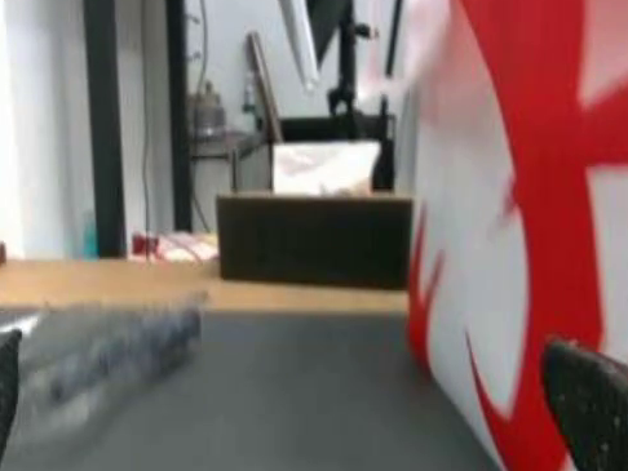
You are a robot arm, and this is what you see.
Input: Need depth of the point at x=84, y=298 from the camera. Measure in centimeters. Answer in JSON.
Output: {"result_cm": 67.8}
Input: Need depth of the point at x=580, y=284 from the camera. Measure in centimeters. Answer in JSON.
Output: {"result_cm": 26.4}
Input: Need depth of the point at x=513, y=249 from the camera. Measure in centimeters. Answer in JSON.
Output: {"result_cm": 31.2}
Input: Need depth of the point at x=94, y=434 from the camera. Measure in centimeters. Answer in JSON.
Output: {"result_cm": 38.5}
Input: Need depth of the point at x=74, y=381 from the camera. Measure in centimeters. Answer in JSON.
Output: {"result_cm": 44.7}
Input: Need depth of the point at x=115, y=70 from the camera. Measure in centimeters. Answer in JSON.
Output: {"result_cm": 99.6}
